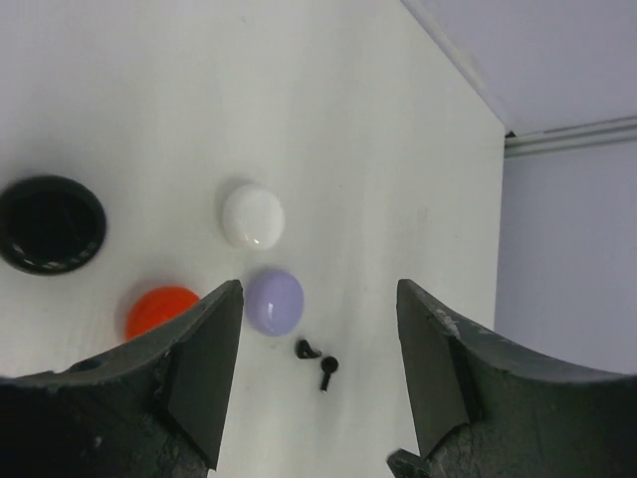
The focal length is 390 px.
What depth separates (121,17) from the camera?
0.221 meters

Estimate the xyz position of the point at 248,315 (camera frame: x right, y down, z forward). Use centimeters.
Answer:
(-5.5, 5.6, 28.2)

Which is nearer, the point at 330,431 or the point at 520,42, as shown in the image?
the point at 330,431

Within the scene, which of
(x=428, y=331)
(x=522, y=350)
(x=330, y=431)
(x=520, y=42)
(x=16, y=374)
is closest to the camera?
(x=522, y=350)

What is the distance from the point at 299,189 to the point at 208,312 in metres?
0.229

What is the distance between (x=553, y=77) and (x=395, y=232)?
14.69 inches

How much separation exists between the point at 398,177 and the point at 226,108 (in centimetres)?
23.2

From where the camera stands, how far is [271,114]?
0.305 m

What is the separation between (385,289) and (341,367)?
100mm

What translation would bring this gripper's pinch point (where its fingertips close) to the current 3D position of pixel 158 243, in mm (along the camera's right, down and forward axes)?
(-99, -16, 88)

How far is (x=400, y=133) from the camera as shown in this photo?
17.61 inches

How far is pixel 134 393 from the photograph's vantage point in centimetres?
6.0

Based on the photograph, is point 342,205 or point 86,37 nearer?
point 86,37

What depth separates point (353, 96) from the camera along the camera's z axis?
0.382m

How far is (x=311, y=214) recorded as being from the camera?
1.108 ft

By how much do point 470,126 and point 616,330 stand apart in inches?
15.75

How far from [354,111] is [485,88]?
345 mm

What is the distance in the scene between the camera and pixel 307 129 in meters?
0.333

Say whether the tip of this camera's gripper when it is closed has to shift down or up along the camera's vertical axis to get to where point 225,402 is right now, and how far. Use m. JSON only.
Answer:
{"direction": "down", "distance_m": 0.032}

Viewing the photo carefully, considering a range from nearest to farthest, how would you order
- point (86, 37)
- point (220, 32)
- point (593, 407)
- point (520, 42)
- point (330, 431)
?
point (593, 407), point (86, 37), point (220, 32), point (330, 431), point (520, 42)

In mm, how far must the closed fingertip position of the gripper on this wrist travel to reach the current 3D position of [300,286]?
156

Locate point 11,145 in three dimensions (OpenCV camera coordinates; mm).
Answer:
(-150, -44, 184)

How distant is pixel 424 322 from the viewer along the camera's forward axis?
4.29 inches

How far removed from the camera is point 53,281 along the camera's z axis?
0.197m

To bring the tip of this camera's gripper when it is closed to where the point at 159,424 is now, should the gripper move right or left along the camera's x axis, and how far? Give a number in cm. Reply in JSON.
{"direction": "left", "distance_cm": 2.8}

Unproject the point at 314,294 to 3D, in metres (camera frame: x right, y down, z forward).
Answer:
(-0.009, 0.049, 0.340)
